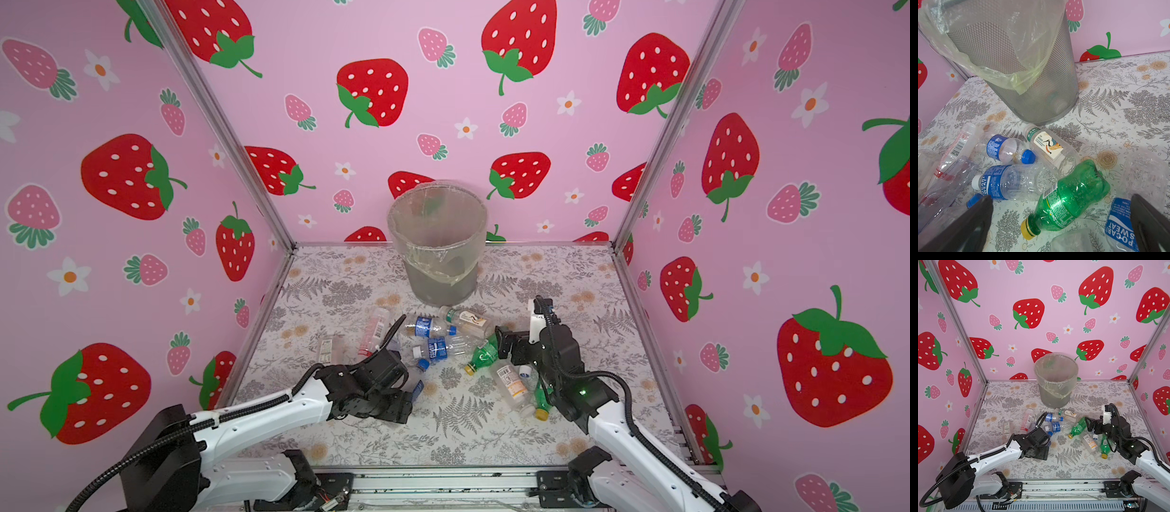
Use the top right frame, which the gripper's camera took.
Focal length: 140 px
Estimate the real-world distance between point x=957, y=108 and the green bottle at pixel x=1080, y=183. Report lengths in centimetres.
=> About 62.1 centimetres apart.
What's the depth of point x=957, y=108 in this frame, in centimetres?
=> About 64.9 centimetres from the camera.
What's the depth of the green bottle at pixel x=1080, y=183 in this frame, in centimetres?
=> Somewhere near 21.3 centimetres.
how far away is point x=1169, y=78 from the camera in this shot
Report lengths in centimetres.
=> I'd estimate 32.0 centimetres.
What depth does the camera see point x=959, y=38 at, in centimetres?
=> Point x=959, y=38 sits about 22.4 centimetres away.
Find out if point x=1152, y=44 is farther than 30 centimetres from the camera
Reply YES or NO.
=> YES
